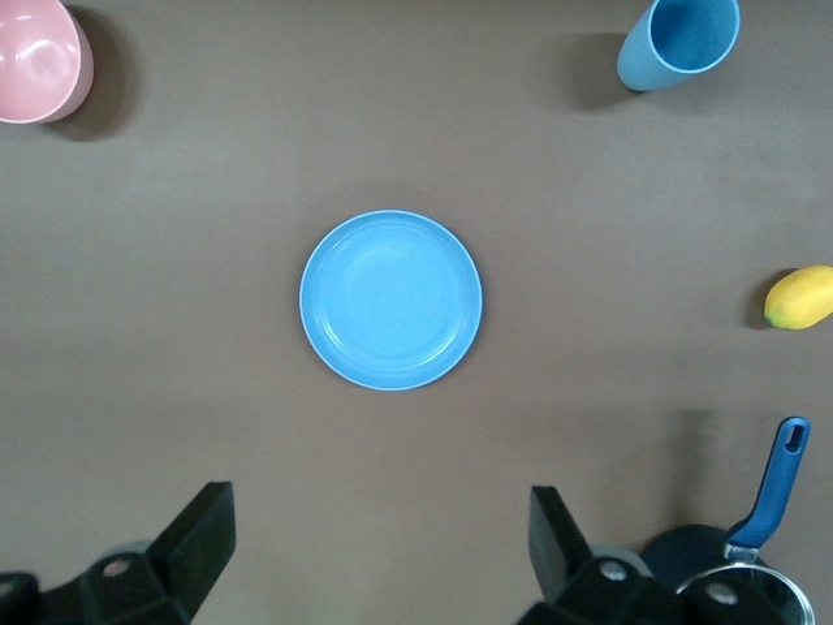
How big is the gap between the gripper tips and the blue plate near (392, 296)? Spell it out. Forty-one centimetres.
